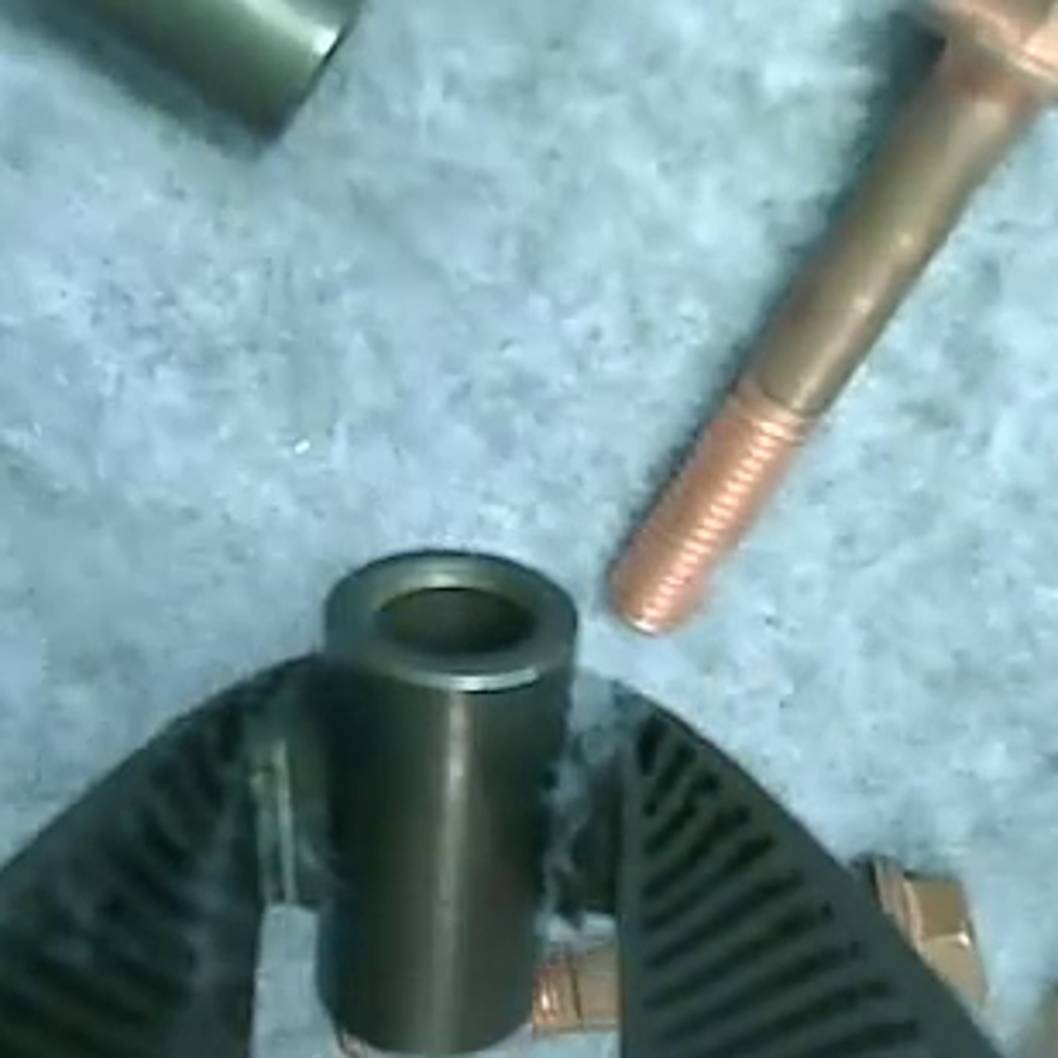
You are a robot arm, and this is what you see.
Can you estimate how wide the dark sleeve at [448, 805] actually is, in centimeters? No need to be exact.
2 centimeters.
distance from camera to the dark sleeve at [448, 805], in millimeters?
110 millimeters.
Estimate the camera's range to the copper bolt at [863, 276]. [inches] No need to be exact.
6 inches.
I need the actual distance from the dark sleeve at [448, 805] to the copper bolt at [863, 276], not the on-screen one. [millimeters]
66 millimeters.
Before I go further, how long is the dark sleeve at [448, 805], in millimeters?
38 millimeters.
